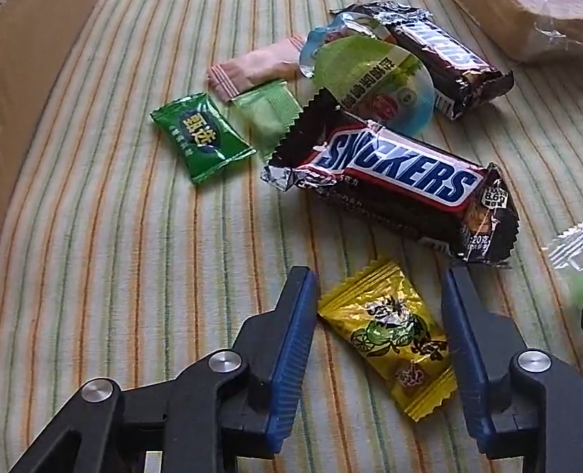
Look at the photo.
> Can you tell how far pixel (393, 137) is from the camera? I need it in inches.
The camera is 5.3in from pixel (393, 137).
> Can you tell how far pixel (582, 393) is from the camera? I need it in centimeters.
About 6.3cm from the camera.
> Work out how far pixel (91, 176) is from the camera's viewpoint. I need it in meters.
I'd say 0.155m.
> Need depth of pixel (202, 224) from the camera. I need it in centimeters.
14.3cm or so.
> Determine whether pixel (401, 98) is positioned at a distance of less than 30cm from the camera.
yes
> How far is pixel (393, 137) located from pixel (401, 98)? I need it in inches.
Roughly 0.9in in a straight line.
